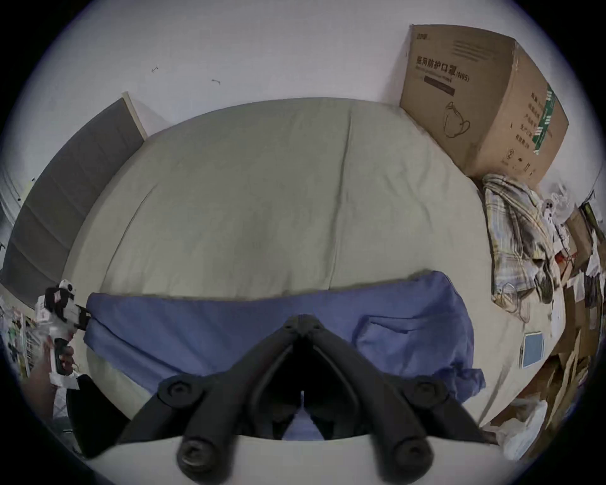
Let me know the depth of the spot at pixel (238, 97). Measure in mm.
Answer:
Somewhere near 663 mm.
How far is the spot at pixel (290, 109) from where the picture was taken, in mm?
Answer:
Looks like 572 mm.
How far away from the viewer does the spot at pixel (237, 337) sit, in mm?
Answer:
Depth: 195 mm.
